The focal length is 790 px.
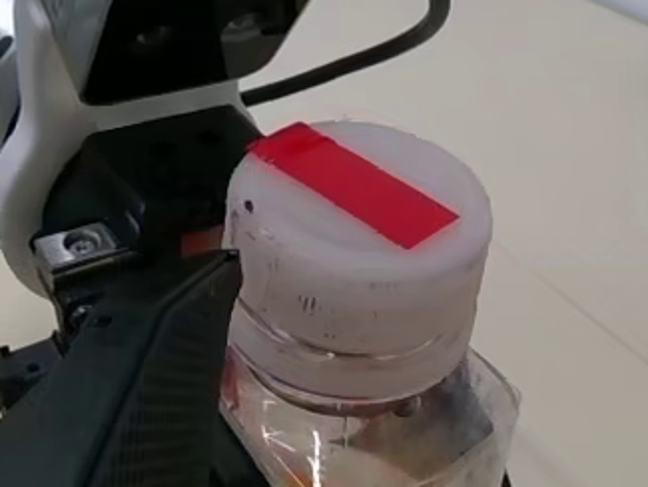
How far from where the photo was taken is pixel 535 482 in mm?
295

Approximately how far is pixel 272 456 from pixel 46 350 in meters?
0.076

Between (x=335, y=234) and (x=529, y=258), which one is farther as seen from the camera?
(x=529, y=258)

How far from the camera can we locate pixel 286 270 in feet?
0.377

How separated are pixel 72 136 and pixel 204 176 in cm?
3.0

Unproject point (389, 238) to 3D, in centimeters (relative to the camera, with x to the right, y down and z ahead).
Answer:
(1.0, -0.1, 11.5)

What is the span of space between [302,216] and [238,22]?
2.20 inches

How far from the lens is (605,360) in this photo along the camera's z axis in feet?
1.153

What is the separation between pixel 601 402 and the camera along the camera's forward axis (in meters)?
0.330

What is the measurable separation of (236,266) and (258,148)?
0.031 m

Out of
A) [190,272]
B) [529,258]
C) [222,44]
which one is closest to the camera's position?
[190,272]

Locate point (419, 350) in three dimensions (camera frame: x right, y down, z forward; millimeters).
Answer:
(15, 16, 120)

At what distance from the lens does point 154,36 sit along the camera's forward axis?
146 mm

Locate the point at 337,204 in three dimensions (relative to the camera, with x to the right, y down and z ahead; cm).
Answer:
(0.2, -0.6, 12.0)

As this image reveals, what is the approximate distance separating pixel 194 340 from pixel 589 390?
28.5 centimetres

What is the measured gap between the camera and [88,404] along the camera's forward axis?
0.225 ft

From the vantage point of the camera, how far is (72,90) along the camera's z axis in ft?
0.538

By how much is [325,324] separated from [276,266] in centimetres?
1.1

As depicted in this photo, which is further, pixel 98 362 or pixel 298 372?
pixel 298 372

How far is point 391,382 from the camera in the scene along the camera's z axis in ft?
0.403

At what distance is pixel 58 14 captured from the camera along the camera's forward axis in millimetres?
147

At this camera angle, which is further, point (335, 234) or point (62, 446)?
point (335, 234)

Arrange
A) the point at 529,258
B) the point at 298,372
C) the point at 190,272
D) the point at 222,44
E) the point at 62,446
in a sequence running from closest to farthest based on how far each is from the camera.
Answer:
the point at 62,446 < the point at 190,272 < the point at 298,372 < the point at 222,44 < the point at 529,258
